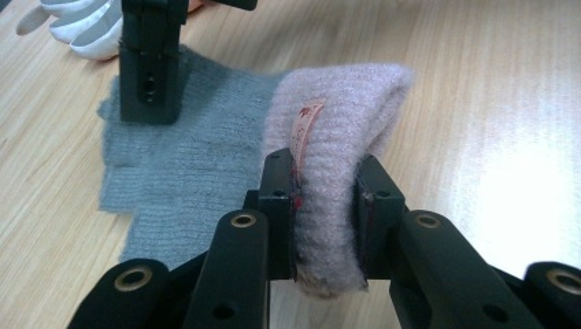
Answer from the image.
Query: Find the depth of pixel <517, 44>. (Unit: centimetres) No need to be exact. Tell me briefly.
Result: From the viewpoint of this photo, pixel <517, 44> is 15 centimetres away.
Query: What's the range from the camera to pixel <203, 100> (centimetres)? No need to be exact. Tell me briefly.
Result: Seen from the camera, pixel <203, 100> lies at a depth of 17 centimetres.
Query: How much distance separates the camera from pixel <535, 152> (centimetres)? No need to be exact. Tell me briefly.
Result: Relative to the camera, pixel <535, 152> sits at a depth of 13 centimetres.
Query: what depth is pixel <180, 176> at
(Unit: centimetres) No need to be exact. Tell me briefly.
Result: The estimated depth of pixel <180, 176> from the camera is 15 centimetres.
